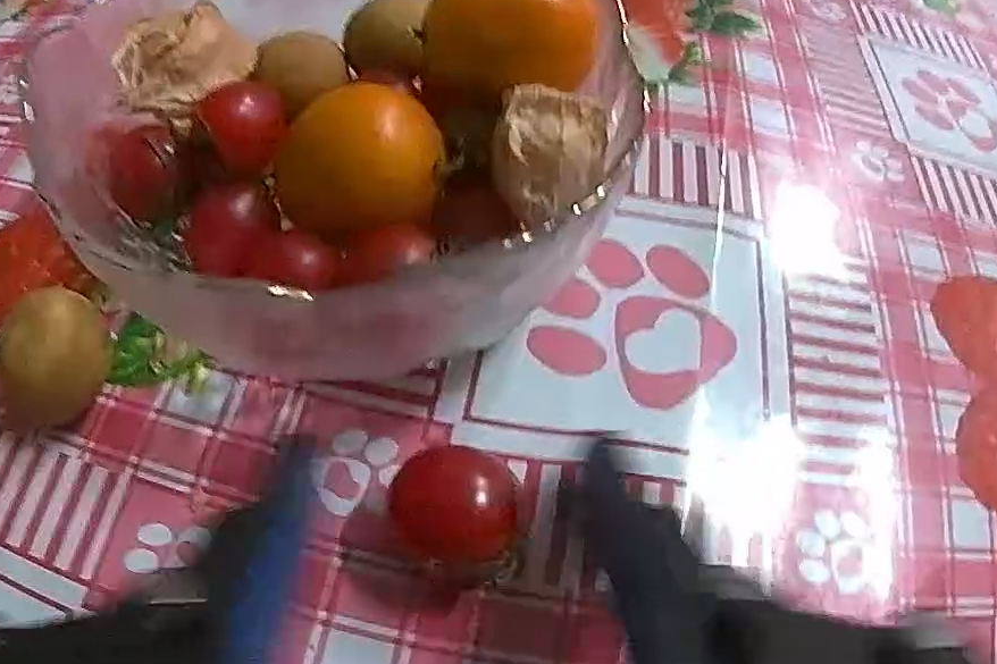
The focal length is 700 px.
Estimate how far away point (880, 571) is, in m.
0.114
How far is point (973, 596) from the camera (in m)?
0.107
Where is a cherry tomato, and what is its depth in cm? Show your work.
Location: (244, 115)
Endpoints: (211, 145), (284, 108)
Apparent size = √((284 - 211)² + (145 - 108)²) = 82 px
True size ≈ 1.7 cm
Distance from the camera = focal length × true size / apparent size = 700 × 1.7 / 82 = 14.5 cm
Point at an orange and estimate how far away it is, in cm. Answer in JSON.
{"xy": [509, 23], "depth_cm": 13.3}
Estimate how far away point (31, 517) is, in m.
0.120
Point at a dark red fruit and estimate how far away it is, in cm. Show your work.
Location: (452, 498)
Endpoints: (387, 506), (518, 506)
Apparent size = 518 - 387 = 131 px
True size ≈ 2.1 cm
Distance from the camera = focal length × true size / apparent size = 700 × 2.1 / 131 = 11.2 cm
